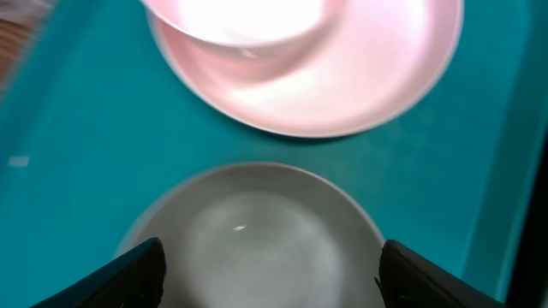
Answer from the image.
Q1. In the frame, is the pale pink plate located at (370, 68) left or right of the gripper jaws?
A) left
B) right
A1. B) right

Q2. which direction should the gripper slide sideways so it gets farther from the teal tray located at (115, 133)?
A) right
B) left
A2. A) right

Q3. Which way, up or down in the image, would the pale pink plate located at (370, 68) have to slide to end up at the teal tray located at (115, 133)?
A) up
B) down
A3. B) down

